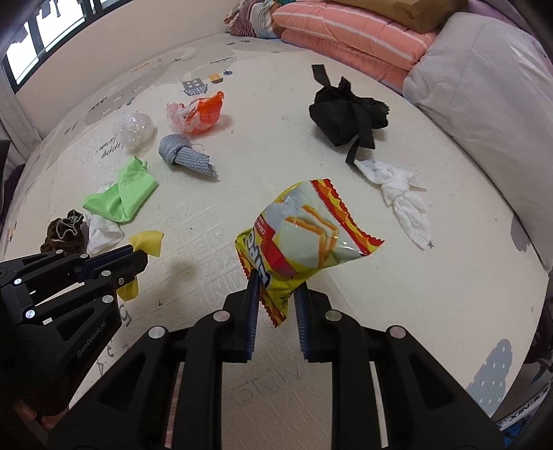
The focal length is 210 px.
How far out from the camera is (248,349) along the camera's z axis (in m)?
0.065

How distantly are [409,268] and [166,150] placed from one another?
0.331 m

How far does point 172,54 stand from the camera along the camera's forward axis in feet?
2.402

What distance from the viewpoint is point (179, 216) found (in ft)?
0.764

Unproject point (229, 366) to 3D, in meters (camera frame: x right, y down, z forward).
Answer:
(-0.042, 0.129, 0.155)

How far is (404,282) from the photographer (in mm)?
179

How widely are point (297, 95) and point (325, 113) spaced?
0.152m

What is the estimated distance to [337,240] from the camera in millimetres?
81

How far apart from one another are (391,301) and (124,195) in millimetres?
340

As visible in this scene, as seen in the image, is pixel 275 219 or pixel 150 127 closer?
pixel 275 219

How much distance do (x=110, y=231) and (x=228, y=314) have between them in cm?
23.9

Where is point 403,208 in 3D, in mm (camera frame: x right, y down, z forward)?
(146, -16, 212)

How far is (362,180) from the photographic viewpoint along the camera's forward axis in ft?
0.797

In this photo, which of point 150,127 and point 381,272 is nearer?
point 381,272

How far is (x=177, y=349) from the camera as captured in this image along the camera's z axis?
0.061 meters

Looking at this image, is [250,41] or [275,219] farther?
[250,41]

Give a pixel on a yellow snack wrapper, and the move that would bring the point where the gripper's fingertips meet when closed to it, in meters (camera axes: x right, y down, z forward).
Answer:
(304,232), offset (0.011, -0.032, -0.040)

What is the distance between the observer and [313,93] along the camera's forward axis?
35.3 cm
